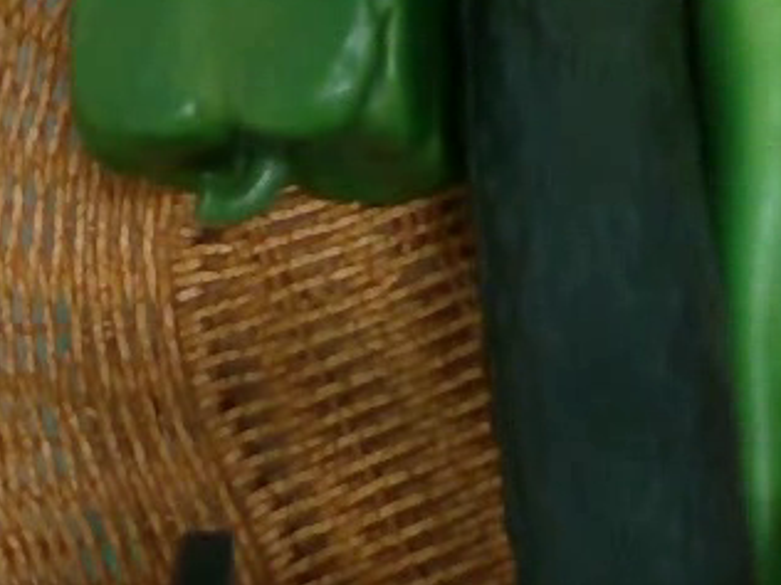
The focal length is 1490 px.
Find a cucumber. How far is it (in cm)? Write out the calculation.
Position in the image: (586, 161)
Endpoints: (485, 317), (721, 292)
Size in pixels = √((721 − 485)² + (317 − 292)²) = 237 px
Real size ≈ 3.6 cm
Distance from the camera = focal length × real size ÷ size in pixels = 1490 × 3.6 ÷ 237 = 22.6 cm
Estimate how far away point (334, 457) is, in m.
0.293
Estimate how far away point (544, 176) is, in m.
0.232
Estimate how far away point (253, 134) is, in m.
0.242
